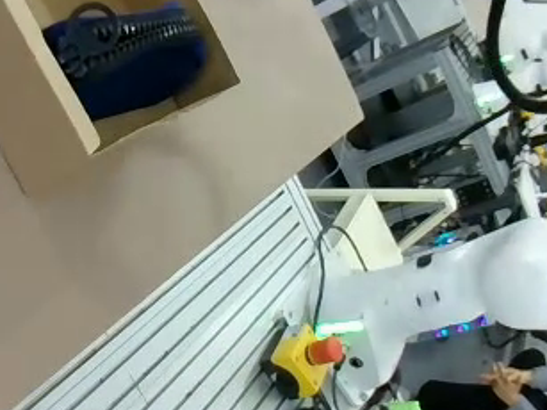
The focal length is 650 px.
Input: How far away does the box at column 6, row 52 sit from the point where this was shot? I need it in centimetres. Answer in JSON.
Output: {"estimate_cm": 43.9}
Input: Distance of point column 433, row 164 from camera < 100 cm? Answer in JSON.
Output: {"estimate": false}
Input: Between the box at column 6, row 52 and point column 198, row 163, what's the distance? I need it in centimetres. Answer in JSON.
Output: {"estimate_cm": 28.0}
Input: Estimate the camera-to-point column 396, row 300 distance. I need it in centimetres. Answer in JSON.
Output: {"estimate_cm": 93.6}
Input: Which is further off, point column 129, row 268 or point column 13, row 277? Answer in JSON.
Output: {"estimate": "point column 129, row 268"}
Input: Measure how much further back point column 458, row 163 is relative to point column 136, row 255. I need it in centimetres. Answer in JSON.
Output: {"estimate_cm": 210.4}
